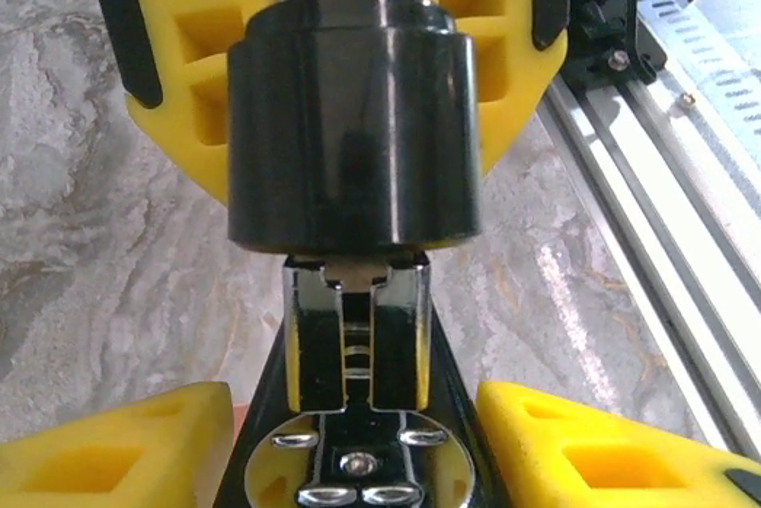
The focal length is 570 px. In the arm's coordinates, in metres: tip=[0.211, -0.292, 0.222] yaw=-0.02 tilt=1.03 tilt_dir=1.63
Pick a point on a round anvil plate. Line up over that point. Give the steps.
Round anvil plate: at (360, 485)
Going straight down, the gripper lands at: (352, 416)
Gap right in the image ≈ 0.003 m
Gap up in the image ≈ -0.012 m
Image right, in the arm's axes = (cos(yaw), sin(yaw)) = (cos(-0.02), sin(-0.02)) = (1.000, -0.020)
Image up, in the arm's axes = (-sin(yaw), cos(yaw)) = (0.020, 1.000)
Move = gap right × image right + gap up × image up = 0.003 × (1.000, -0.020) + (-0.012) × (0.020, 1.000) = (0.003, -0.012) m
Target = tip + move = (0.211, -0.292) + (0.003, -0.012) = (0.214, -0.304) m
Distance to move = √(0.003² + (-0.012)²) = 0.012 m
Already lined up (within 0.02 m)? 0.012 < 0.02, so yes
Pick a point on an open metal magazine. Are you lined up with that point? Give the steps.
Open metal magazine: at (357, 332)
Going straight down, the gripper lands at: (352, 416)
Gap right in the image ≈ 0.004 m
Gap up in the image ≈ 0.005 m
Image right, in the arm's axes = (cos(yaw), sin(yaw)) = (cos(-0.02), sin(-0.02)) = (1.000, -0.020)
Image up, in the arm's axes = (-sin(yaw), cos(yaw)) = (0.020, 1.000)
Move = gap right × image right + gap up × image up = 0.004 × (1.000, -0.020) + 0.005 × (0.020, 1.000) = (0.004, 0.005) m
Target = tip + move = (0.211, -0.292) + (0.004, 0.005) = (0.215, -0.287) m
Distance to move = √(0.004² + 0.005²) = 0.006 m
Lined up (within 0.02 m)? 0.006 < 0.02, so yes
